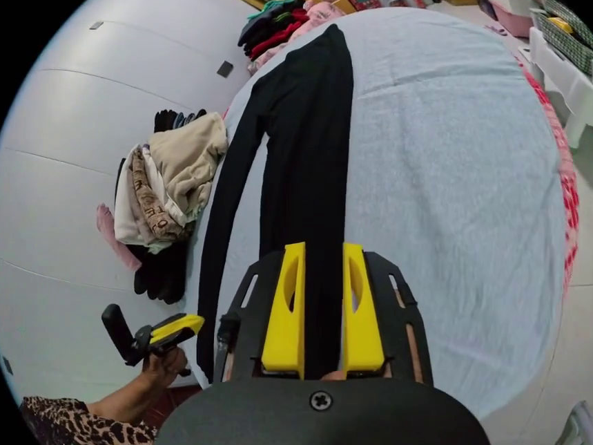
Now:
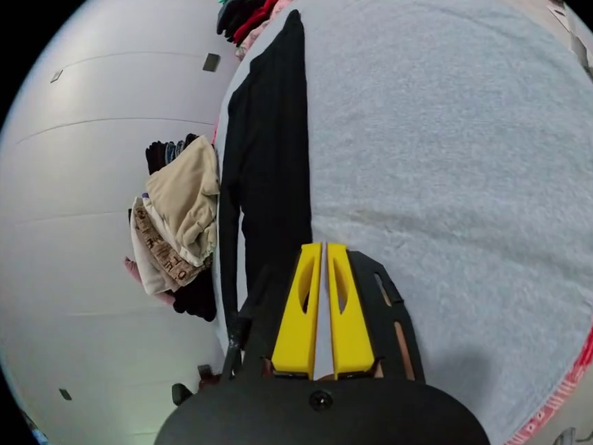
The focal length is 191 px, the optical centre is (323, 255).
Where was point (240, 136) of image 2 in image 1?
[268, 95]
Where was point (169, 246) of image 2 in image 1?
[156, 196]
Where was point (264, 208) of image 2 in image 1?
[299, 116]
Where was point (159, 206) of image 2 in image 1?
[159, 155]
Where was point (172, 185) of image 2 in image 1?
[178, 141]
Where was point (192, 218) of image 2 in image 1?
[189, 173]
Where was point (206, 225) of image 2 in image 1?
[202, 182]
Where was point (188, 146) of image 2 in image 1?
[199, 118]
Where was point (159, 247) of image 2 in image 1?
[146, 192]
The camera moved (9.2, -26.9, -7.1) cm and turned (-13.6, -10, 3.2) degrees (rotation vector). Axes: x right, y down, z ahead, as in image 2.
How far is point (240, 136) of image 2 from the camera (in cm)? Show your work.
Match in image 1: (268, 95)
Lens distortion: too large to triangulate
Depth ~ 42.5 cm
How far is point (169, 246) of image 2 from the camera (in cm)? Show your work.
Match in image 1: (156, 196)
Lens distortion: too large to triangulate
Depth ~ 61.5 cm
